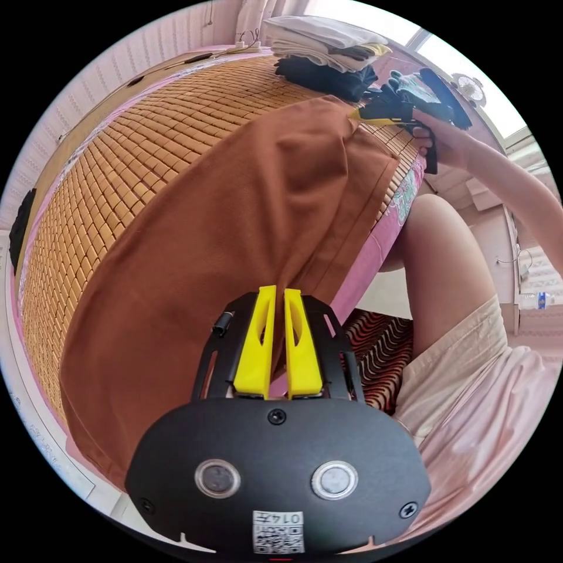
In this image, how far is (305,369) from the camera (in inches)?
2.71

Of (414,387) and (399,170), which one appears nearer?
(414,387)

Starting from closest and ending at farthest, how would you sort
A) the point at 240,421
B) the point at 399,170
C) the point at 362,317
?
the point at 240,421, the point at 399,170, the point at 362,317

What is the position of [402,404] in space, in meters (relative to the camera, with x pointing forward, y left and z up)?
(0.210, -0.218, -0.214)

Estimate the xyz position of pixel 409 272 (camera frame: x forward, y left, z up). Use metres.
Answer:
(0.316, -0.290, 0.034)

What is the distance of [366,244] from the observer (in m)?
0.252

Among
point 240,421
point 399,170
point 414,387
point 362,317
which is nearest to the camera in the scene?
point 240,421

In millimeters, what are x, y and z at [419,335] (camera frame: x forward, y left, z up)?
(241, -257, -89)

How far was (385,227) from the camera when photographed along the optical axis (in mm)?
270

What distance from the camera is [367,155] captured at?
0.839 ft

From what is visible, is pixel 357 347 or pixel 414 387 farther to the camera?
pixel 357 347

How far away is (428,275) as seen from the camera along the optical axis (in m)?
0.249

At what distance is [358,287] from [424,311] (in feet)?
0.480

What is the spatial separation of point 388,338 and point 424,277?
15.4 centimetres

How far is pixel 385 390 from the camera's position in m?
0.243

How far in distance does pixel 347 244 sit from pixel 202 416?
24.4 centimetres

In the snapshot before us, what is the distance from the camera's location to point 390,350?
28.8 centimetres

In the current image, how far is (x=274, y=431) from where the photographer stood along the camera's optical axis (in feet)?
0.135

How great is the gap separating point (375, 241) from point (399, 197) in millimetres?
153

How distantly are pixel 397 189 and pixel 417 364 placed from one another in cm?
36.4

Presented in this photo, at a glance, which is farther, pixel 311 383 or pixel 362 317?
pixel 362 317

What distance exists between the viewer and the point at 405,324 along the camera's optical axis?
303mm

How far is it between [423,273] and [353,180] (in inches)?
8.96
